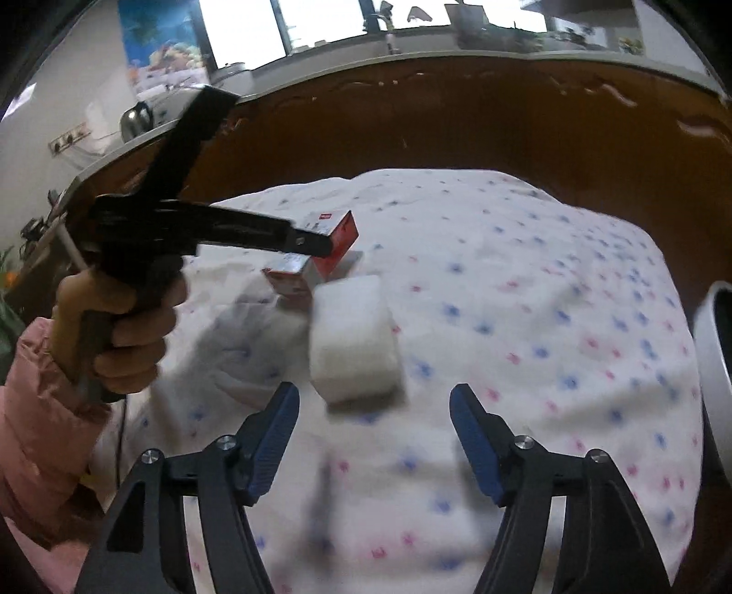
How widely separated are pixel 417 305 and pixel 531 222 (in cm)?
16.4

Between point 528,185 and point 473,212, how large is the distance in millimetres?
252

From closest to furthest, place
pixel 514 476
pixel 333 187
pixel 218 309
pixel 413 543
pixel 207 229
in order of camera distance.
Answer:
pixel 514 476
pixel 413 543
pixel 207 229
pixel 218 309
pixel 333 187

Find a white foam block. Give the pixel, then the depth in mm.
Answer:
[352,338], 158 mm

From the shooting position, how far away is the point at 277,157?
1.391 m

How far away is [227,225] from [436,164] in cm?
150.3

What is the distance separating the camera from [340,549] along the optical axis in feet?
0.336

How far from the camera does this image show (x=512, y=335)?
0.170 metres

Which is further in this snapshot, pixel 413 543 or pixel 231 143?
pixel 231 143

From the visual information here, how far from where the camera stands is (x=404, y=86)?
1.044 metres

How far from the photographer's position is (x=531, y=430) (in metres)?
0.125

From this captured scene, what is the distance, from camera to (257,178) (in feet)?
4.221

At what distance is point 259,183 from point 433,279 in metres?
1.423

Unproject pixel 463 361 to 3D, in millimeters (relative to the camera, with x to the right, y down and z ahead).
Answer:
(56, 30, 167)

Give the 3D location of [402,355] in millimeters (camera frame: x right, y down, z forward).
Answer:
(19, 27, 181)

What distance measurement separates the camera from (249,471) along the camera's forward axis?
6.8 cm

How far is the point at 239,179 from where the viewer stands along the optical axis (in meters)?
1.133

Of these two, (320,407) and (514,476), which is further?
(320,407)
